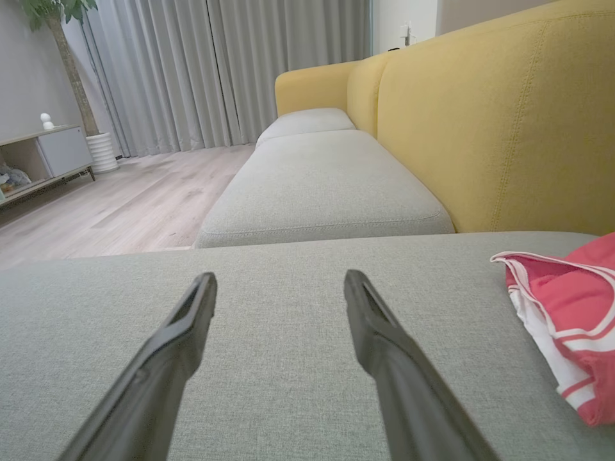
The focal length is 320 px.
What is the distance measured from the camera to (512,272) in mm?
320

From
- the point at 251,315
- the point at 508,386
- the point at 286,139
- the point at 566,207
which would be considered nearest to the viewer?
the point at 508,386

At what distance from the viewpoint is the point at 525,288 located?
0.306 metres

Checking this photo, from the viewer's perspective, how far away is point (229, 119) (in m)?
3.614

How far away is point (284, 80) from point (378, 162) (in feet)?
7.373

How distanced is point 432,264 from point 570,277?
138mm

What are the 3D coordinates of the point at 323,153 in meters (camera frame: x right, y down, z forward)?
(0.052, -0.256, 1.096)

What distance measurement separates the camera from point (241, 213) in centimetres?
69.9

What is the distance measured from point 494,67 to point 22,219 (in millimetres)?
2664

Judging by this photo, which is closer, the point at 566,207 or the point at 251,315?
the point at 251,315

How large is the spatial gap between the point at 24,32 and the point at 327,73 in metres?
2.563

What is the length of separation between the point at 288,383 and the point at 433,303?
17.1 centimetres

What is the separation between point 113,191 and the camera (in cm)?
235.2

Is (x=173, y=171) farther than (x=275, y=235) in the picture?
Yes

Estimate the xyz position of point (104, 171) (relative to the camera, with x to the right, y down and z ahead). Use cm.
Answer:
(-205.3, -60.8, 305.1)

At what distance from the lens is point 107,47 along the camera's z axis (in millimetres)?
3276

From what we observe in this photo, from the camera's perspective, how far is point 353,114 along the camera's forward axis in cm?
226.2

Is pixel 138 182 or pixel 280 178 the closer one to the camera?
pixel 280 178

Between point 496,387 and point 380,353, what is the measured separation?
22.2cm

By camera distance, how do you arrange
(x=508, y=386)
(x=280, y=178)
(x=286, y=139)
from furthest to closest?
1. (x=286, y=139)
2. (x=280, y=178)
3. (x=508, y=386)

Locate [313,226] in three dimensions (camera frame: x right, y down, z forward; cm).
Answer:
(1.1, -0.6, 64.7)

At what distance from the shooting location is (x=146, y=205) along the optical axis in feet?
6.455

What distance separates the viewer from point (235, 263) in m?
0.439
